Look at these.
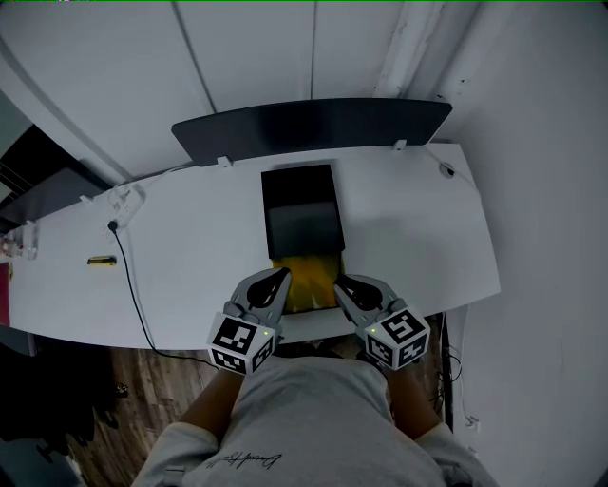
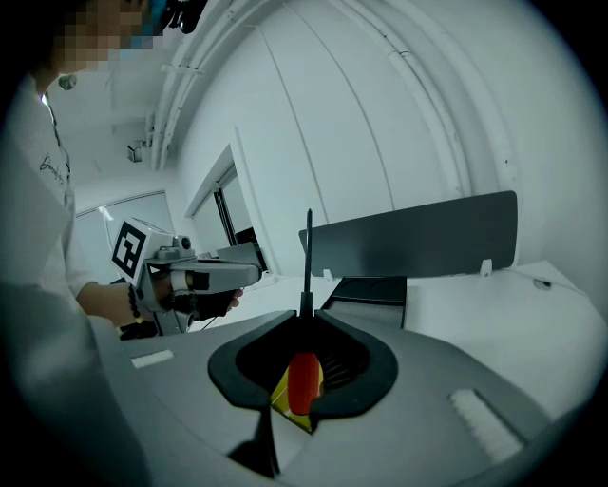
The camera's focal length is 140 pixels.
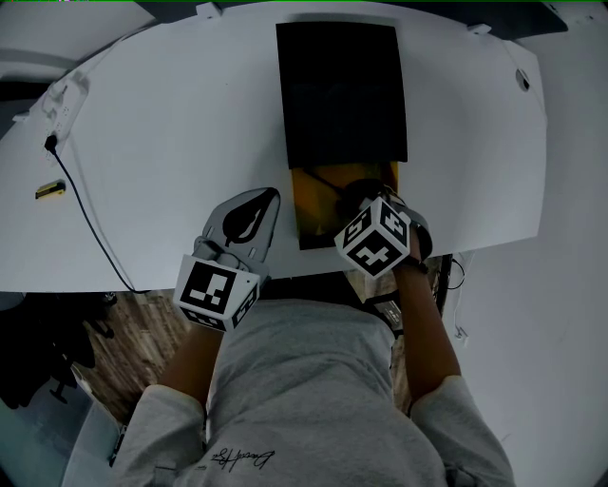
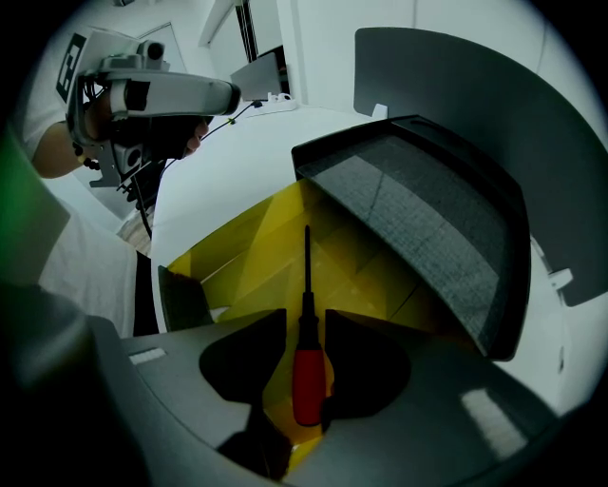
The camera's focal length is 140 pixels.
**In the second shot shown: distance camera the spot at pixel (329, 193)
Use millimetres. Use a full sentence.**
The spot at pixel (329, 193) appears at a camera distance of 643 millimeters.

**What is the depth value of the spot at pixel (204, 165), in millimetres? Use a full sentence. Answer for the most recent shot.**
The spot at pixel (204, 165) has a depth from the camera of 278 millimeters.

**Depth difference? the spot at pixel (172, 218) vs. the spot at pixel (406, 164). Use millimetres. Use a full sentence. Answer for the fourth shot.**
From the viewpoint, the spot at pixel (172, 218) is farther than the spot at pixel (406, 164) by approximately 87 millimeters.

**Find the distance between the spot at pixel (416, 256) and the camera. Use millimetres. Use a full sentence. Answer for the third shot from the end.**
In camera coordinates, the spot at pixel (416, 256) has a depth of 406 millimeters.

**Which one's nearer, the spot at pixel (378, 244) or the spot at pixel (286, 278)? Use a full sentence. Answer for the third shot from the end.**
The spot at pixel (378, 244) and the spot at pixel (286, 278) differ in depth, and the closer of them is the spot at pixel (378, 244).

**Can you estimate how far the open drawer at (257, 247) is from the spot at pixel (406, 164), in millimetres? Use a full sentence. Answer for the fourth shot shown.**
The distance separating the spot at pixel (406, 164) and the open drawer at (257, 247) is roughly 176 millimeters.

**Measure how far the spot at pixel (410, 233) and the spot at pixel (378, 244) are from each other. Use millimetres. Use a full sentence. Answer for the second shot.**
The spot at pixel (410, 233) and the spot at pixel (378, 244) sit about 114 millimeters from each other.

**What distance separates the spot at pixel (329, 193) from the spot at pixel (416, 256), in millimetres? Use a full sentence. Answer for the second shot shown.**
Measured in 3D, the distance from the spot at pixel (329, 193) to the spot at pixel (416, 256) is 443 millimeters.

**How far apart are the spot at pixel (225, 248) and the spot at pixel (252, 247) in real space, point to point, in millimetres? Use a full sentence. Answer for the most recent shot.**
A string stretched from the spot at pixel (225, 248) to the spot at pixel (252, 247) would measure 29 millimeters.

